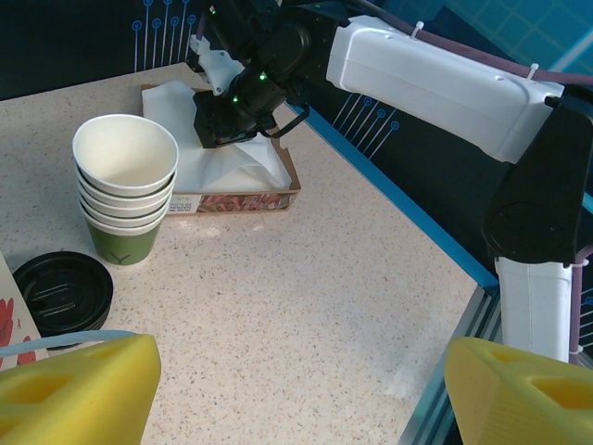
* **lateral correction for the round black lid @ 60,292:** Left
* **the round black lid @ 60,292 forward separation from fingertips along the tool axis:** 21.7 centimetres
